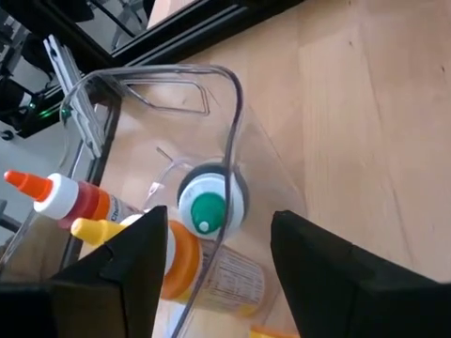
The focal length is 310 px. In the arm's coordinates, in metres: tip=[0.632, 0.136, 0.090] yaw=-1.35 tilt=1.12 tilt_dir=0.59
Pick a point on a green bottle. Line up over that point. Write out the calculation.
Green bottle: pixel (209, 203)
Where the gripper would land: (234, 227)
Error right in the image ≈ -0.008 m
Error up in the image ≈ 0.011 m
Image right, in the arm's axes = (cos(yaw), sin(yaw)) = (cos(-1.35), sin(-1.35)) = (0.219, -0.976)
Image up, in the arm's axes = (-sin(yaw), cos(yaw)) = (0.976, 0.219)
Move = error right × image right + error up × image up = -0.008 × (0.219, -0.976) + 0.011 × (0.976, 0.219) = (0.009, 0.010) m
Target = tip + move = (0.632, 0.136) + (0.009, 0.010) = (0.641, 0.146) m
Length of the move = √(0.009² + 0.010²) = 0.013 m
Already lined up (within 0.02 m)? 0.013 < 0.02, so yes
